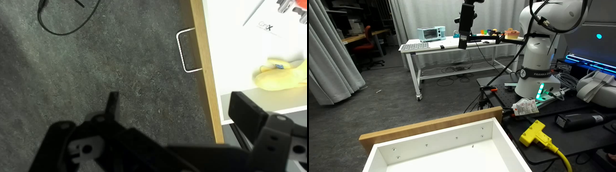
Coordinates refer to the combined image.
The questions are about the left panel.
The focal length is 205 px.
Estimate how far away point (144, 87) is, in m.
1.499
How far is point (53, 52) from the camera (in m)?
1.416
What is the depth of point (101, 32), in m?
1.303
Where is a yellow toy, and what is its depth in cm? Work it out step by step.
Pixel: (279, 80)
Edge pixels: (282, 60), (283, 89)
Size in pixels = sqrt((283 - 282)^2 + (89 - 60)^2) = 29 px
Actual size: about 6.7 cm
Distance = focal length * actual size / size in pixels = 205 * 6.7 / 29 = 47.4 cm
